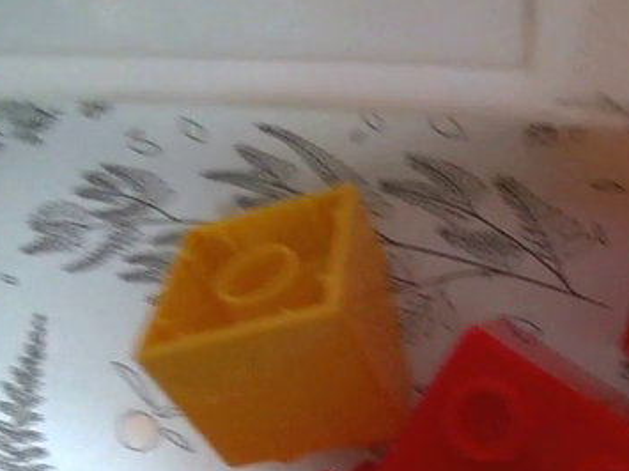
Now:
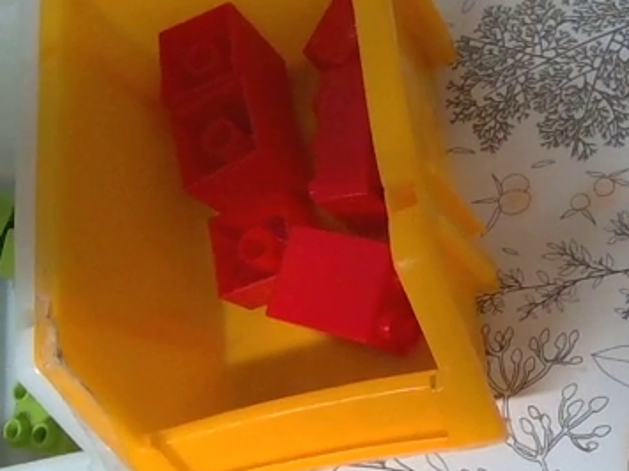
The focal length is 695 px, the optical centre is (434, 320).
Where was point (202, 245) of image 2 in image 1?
out of view
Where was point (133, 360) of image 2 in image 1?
out of view
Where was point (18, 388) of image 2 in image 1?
out of view
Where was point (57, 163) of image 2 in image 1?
out of view
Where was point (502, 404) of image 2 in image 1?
out of view
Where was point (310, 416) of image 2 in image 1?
out of view
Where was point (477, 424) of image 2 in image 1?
out of view
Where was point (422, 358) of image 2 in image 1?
out of view
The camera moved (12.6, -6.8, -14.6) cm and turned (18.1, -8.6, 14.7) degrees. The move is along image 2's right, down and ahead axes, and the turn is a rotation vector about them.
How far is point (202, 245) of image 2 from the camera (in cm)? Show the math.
Match in image 1: out of view, so can't triangulate
Depth by eye: about 26.5 cm
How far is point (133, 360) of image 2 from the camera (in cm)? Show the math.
Match in image 1: out of view, so can't triangulate
Depth by eye: about 21.8 cm
